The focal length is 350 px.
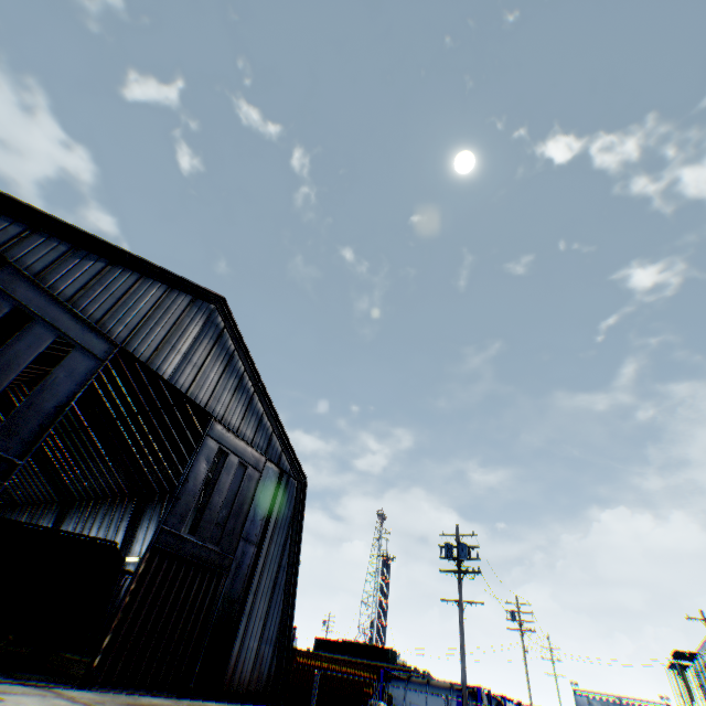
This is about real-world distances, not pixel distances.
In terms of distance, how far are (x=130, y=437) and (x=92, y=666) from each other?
2037 cm

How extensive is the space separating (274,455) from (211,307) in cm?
978

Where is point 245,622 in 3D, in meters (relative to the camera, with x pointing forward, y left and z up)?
(17.64, 5.37, -13.48)

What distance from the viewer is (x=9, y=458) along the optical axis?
37.2ft

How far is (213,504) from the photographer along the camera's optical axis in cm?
1739

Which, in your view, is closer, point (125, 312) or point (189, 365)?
point (125, 312)

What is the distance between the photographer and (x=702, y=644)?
116 feet

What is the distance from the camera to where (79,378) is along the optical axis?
1360 centimetres

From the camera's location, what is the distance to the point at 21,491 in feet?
135

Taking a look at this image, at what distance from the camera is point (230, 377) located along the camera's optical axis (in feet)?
67.1

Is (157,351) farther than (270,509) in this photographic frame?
No

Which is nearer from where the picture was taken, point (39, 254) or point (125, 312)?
point (39, 254)

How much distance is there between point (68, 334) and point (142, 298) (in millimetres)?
3890

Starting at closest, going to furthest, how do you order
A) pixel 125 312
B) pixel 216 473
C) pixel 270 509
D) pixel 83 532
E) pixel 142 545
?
pixel 125 312 < pixel 216 473 < pixel 270 509 < pixel 142 545 < pixel 83 532

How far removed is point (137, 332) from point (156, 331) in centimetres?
92

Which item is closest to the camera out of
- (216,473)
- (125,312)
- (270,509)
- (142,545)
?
(125,312)

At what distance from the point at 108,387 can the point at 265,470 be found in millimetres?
16364

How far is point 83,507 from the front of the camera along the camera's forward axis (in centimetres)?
3538

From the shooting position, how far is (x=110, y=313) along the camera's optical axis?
15.4 m

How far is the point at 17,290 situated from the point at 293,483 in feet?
56.3

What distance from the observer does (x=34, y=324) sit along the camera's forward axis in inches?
502

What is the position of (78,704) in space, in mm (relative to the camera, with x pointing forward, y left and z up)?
(9219, 7159, -9176)

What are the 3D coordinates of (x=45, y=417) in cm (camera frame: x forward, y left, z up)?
(1240, 1079, -227)
